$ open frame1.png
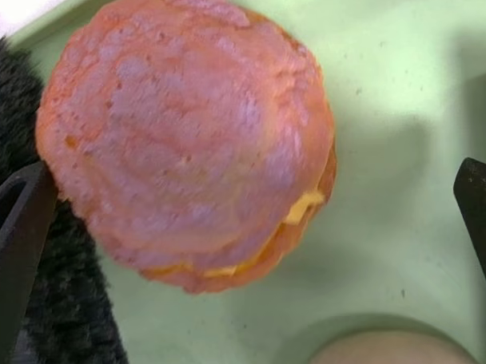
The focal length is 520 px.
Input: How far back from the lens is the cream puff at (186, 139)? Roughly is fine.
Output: 11 cm
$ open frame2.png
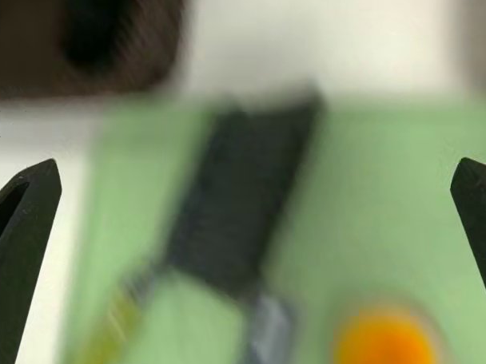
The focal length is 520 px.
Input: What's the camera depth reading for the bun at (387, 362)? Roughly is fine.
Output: 30 cm
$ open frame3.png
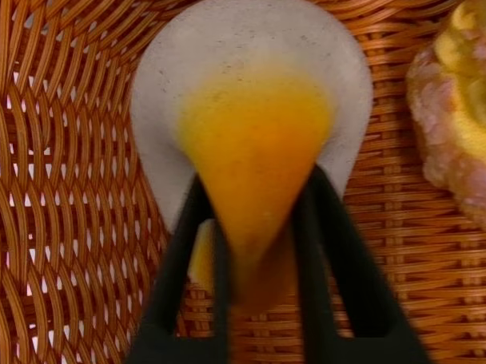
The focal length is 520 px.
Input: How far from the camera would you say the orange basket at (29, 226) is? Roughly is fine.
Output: 15 cm
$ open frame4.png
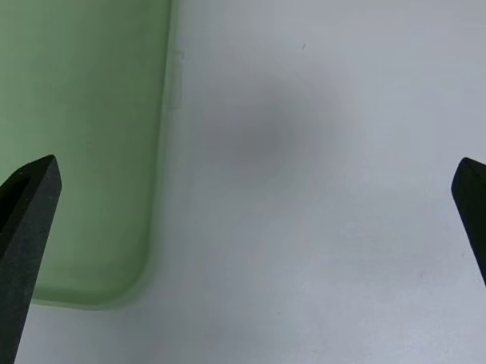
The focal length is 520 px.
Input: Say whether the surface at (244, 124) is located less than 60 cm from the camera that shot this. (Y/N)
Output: Y
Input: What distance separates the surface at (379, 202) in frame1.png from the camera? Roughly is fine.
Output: 16 cm
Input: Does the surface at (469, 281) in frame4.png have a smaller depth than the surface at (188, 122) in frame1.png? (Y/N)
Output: N
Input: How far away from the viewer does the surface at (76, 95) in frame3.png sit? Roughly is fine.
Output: 17 cm
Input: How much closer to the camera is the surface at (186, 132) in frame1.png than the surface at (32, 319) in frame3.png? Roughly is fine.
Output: 4 cm
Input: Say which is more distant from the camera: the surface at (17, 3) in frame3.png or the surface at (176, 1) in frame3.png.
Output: the surface at (176, 1) in frame3.png
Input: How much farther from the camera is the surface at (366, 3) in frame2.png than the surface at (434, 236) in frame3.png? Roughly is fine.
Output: 21 cm
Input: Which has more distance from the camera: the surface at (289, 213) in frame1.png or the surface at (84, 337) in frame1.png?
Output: the surface at (84, 337) in frame1.png
